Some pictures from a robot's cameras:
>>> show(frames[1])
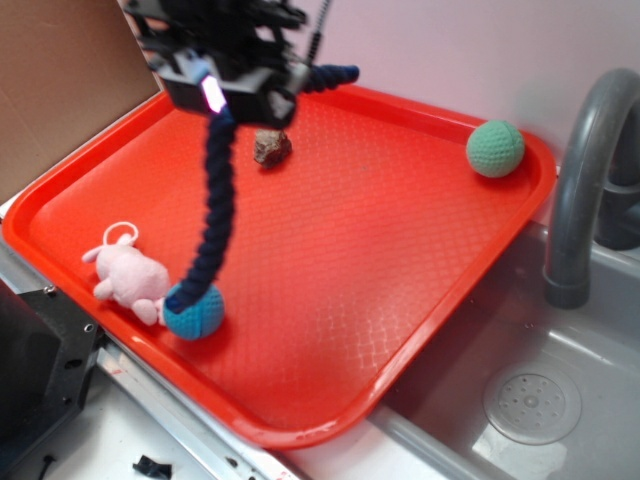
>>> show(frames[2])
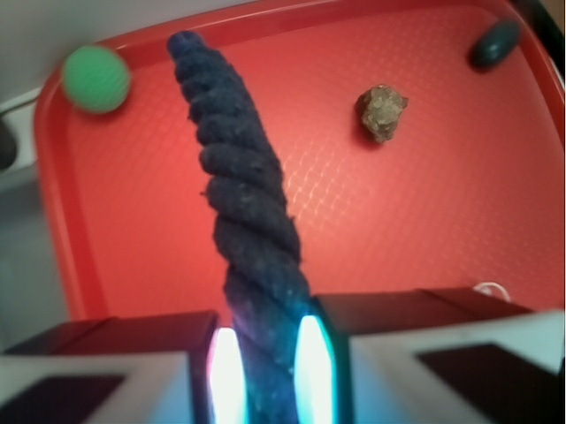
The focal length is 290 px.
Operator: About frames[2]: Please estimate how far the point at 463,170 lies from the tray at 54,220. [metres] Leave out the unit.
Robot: 0.264
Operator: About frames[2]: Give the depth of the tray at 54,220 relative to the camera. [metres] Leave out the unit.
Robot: 0.160
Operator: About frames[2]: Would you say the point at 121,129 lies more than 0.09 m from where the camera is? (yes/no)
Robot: Yes
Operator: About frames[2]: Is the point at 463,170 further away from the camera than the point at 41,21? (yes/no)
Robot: Yes
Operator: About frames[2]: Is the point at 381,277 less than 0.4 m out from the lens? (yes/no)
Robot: Yes
